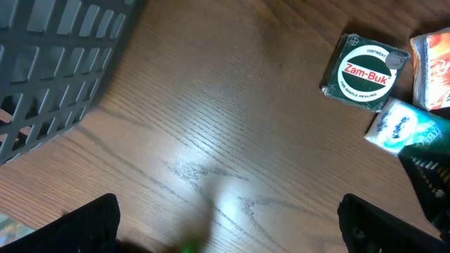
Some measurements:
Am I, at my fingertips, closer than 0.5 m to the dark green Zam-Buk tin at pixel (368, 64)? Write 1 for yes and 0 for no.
1
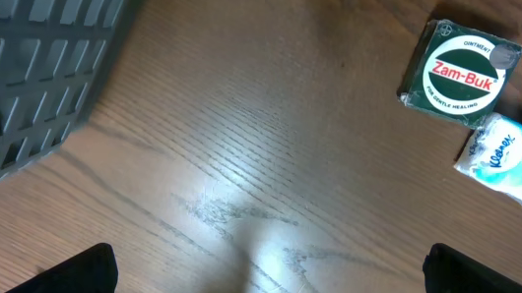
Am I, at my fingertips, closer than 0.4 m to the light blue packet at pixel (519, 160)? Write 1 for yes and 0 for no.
1
